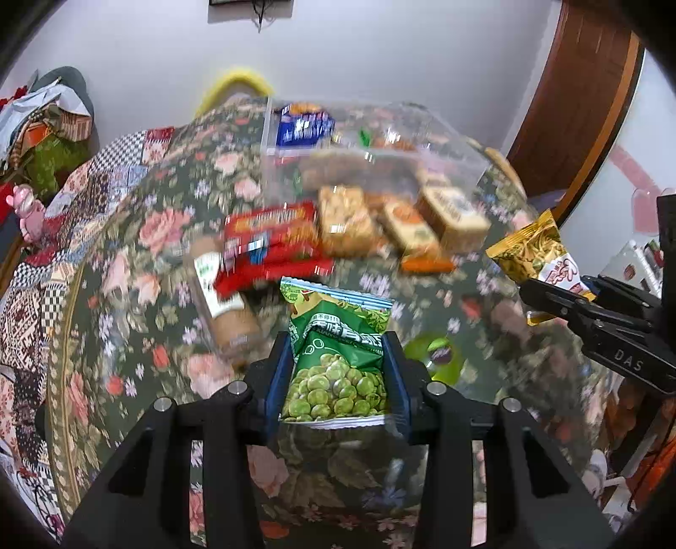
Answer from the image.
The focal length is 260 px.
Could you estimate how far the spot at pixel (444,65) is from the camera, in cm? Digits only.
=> 114.1
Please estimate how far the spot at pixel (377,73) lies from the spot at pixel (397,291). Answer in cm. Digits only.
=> 150.5
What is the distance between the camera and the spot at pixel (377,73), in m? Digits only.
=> 1.156
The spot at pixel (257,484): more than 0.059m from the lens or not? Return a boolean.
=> True
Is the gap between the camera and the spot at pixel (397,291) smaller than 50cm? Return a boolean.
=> True
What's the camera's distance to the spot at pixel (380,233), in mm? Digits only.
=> 253
